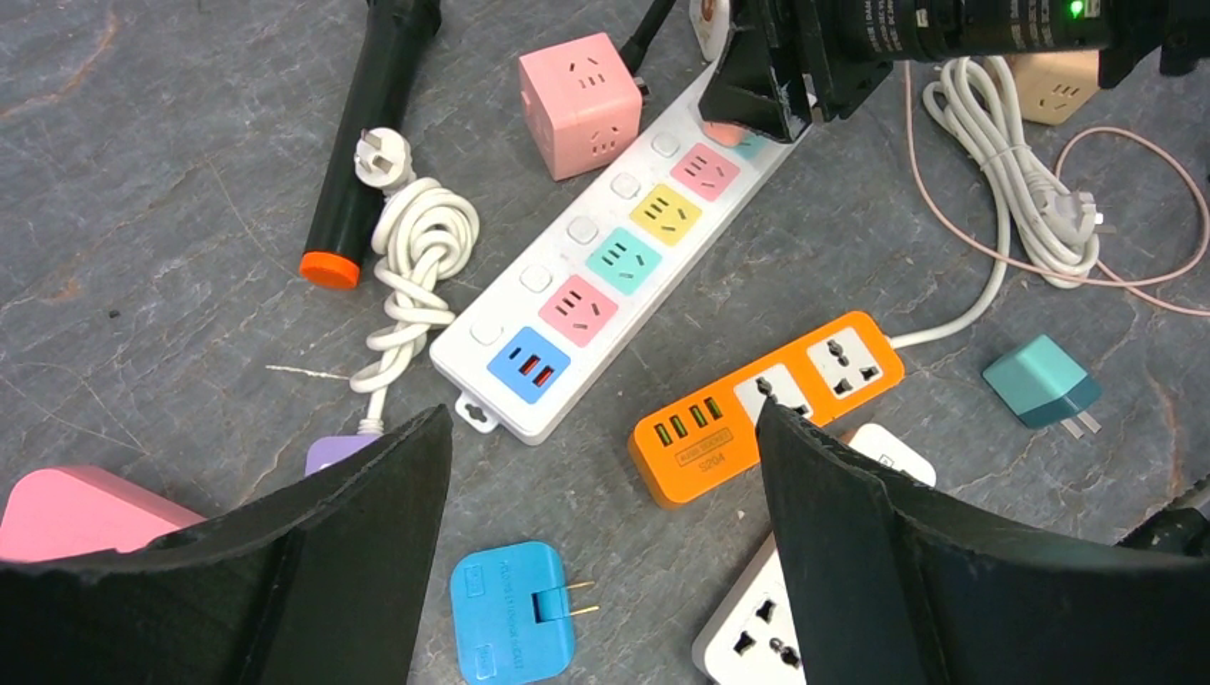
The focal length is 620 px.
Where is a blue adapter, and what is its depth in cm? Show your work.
Position in the image: (511, 614)
Opposite edges: (453, 612), (572, 612)
Apparent span = 572 - 453 = 119 px
Actual span ≈ 5.9 cm
Depth = focal length × actual span / apparent span = 620 × 5.9 / 119 = 30.7 cm
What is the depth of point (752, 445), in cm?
32.8
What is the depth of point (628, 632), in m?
0.32
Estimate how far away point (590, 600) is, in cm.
32.5
